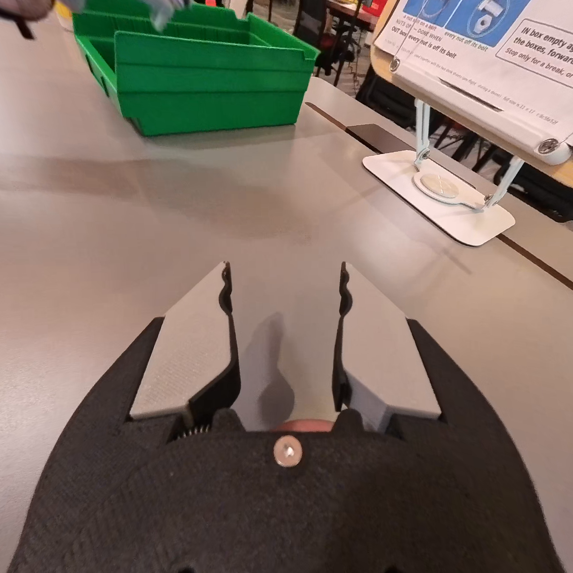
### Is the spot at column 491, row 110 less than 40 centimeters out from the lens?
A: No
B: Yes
B

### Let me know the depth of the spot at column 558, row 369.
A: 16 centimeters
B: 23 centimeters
B

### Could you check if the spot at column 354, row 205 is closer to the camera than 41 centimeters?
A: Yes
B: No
A

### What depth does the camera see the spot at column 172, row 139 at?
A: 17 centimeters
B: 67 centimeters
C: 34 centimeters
C

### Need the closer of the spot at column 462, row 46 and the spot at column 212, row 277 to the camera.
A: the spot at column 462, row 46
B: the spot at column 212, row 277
B

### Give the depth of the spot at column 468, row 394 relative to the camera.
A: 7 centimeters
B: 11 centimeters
A

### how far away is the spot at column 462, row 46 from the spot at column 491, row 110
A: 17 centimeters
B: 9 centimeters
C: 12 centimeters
B

